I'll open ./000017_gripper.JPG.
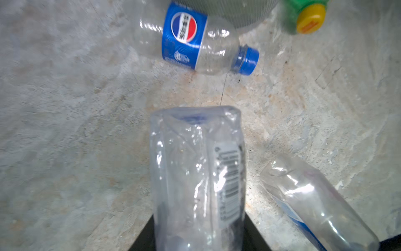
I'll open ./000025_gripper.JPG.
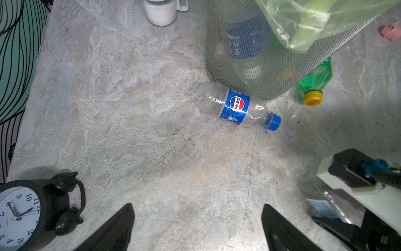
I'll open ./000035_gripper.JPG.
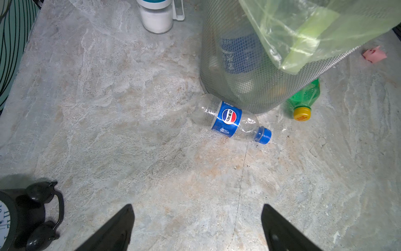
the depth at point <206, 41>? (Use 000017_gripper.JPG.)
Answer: 14.9 cm.
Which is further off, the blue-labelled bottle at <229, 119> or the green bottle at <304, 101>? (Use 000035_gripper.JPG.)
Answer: The green bottle.
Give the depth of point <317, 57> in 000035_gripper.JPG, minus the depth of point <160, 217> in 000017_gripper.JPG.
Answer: 7.9 cm.
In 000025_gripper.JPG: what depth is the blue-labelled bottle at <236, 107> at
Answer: 25.6 cm.
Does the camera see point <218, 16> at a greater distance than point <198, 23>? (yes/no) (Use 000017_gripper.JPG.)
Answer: Yes.
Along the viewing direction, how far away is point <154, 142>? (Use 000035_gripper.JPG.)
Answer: 28.4 cm.
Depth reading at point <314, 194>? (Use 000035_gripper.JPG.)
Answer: 28.2 cm.
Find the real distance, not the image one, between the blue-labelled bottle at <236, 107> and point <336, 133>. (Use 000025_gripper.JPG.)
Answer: 24.3 cm.
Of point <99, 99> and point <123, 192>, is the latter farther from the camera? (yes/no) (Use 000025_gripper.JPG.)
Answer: No.
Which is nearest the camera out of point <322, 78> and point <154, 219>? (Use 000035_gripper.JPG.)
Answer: Point <154, 219>.
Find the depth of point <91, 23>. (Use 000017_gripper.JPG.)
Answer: 19.5 cm.
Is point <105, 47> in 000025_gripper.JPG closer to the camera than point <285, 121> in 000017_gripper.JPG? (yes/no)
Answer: No.
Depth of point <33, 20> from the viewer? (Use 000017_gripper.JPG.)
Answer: 18.9 cm.
